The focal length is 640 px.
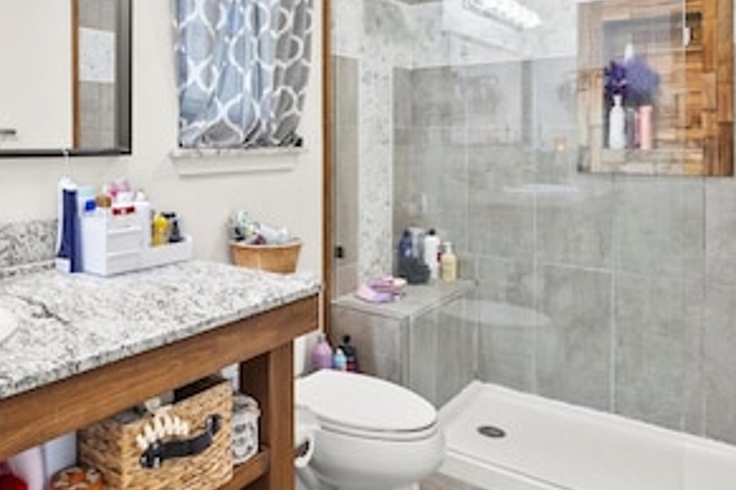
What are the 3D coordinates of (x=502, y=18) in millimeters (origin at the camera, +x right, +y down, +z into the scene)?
(551, -987, 2782)

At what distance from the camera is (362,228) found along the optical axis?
278cm

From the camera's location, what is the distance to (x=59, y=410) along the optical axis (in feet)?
3.02

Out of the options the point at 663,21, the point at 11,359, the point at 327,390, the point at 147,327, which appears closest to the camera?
the point at 11,359

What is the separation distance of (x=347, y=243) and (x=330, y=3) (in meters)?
0.98

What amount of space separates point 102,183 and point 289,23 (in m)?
0.93

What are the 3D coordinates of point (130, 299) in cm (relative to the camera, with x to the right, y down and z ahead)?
(-49, 11, 126)

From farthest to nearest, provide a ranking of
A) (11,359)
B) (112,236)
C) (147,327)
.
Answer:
(112,236)
(147,327)
(11,359)

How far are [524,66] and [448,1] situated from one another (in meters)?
0.44

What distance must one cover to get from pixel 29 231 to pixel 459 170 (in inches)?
78.2

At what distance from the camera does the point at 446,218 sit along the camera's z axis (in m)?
3.00

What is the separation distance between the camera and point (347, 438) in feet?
6.29

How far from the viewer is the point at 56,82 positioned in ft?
4.66

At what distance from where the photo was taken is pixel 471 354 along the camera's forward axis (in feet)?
10.0

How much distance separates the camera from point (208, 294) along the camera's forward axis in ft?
4.34

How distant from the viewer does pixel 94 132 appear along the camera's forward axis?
1532mm

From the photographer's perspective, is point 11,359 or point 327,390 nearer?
point 11,359

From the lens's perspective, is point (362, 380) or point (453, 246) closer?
point (362, 380)

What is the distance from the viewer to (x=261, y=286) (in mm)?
1410

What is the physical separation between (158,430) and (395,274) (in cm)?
189

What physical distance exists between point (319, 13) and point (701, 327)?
6.18 ft

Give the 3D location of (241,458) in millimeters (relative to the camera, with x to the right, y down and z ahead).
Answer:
(-286, 446, 1416)

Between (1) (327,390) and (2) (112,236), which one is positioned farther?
(1) (327,390)
